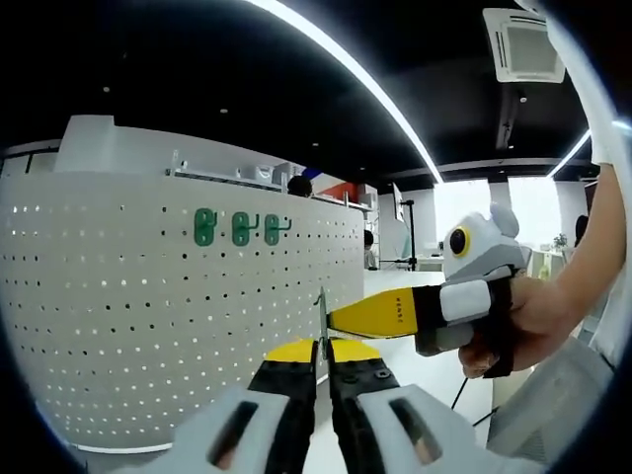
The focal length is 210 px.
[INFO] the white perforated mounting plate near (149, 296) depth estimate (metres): 0.17
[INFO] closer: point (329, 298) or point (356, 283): point (329, 298)
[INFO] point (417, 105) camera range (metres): 2.36
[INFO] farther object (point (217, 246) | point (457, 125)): point (457, 125)
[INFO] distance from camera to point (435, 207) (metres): 5.20
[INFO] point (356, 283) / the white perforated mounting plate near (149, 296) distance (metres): 0.42
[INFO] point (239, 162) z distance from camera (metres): 2.80
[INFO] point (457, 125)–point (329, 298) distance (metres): 3.98
